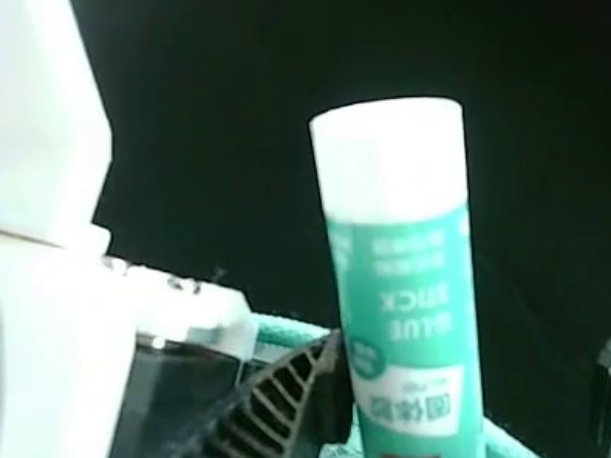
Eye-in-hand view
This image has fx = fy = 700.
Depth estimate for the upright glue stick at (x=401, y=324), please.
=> 118 millimetres, roughly.
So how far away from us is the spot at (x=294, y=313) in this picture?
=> Looks like 389 millimetres.
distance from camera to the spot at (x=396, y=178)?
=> Maybe 118 millimetres.
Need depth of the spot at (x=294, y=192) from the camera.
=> 427 millimetres.
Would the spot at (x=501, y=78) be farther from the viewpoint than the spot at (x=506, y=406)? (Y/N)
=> Y
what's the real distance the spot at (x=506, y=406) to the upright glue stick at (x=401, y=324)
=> 238 millimetres
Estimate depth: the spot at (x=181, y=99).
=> Approximately 499 millimetres.
